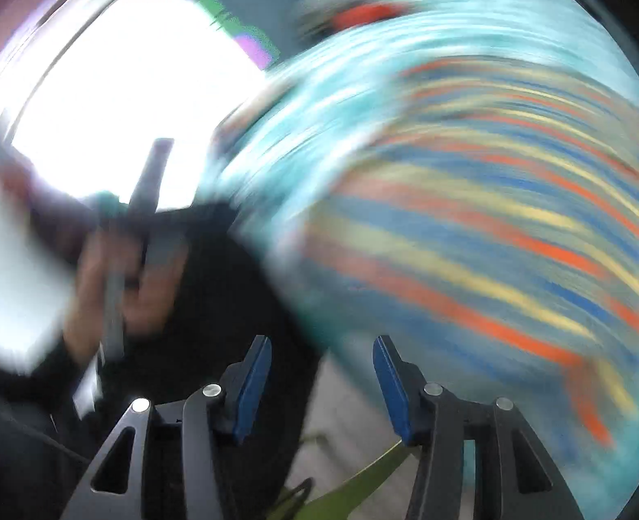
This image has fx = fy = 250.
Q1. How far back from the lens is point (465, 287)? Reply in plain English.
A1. Estimated at 13.7 centimetres.

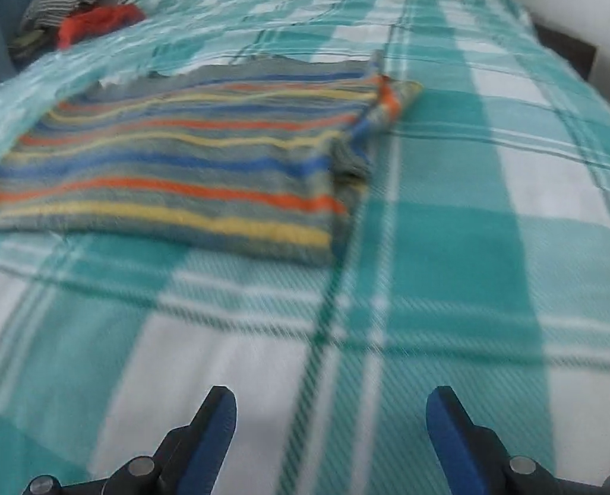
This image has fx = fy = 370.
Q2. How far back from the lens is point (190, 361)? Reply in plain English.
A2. Estimated at 13.6 centimetres.

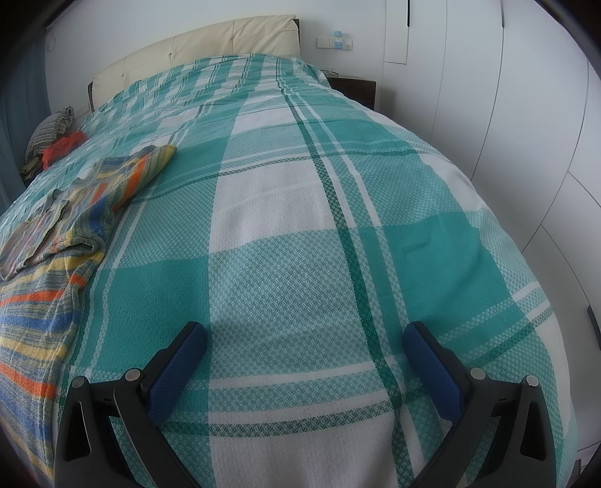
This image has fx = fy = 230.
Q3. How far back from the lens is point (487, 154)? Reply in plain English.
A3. Estimated at 63.8 centimetres.

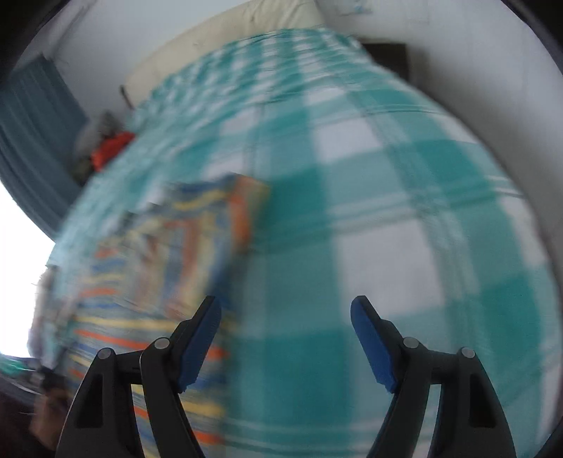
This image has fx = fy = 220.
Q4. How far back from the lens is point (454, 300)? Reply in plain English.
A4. Estimated at 11.8 centimetres.

